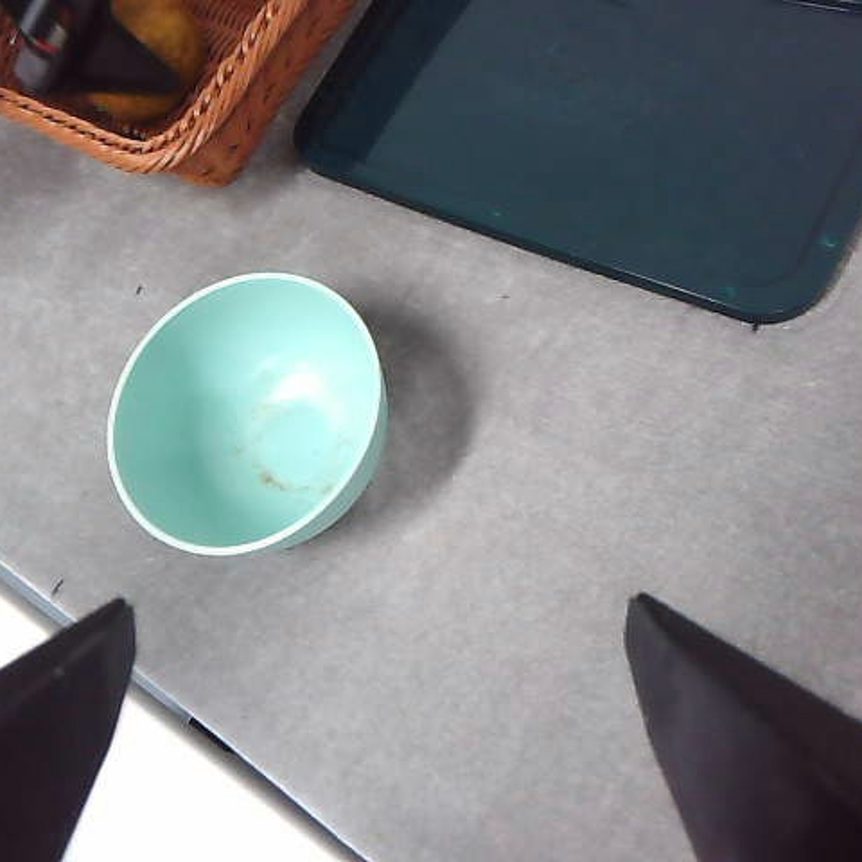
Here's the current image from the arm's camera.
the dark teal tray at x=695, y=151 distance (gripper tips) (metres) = 0.31
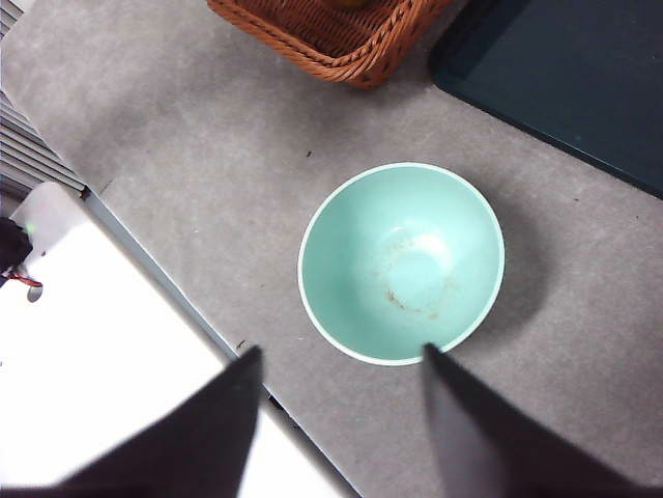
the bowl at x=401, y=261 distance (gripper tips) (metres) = 0.20
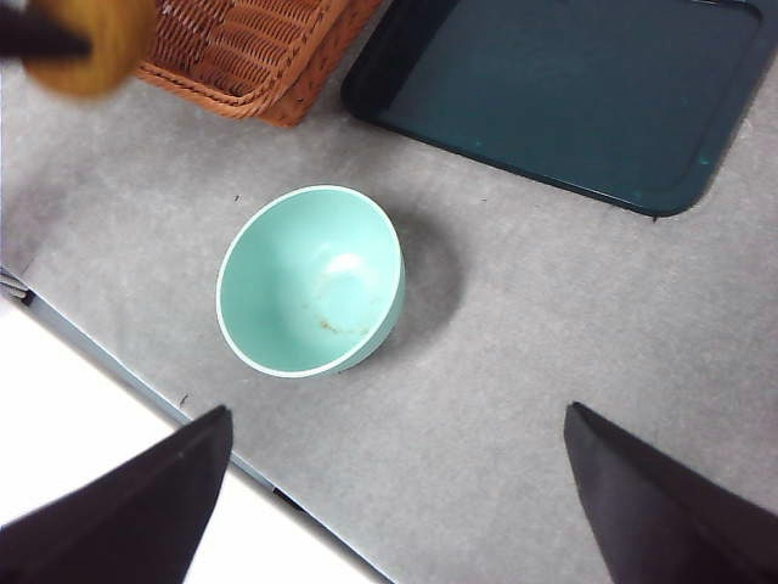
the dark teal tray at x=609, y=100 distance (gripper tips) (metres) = 0.31
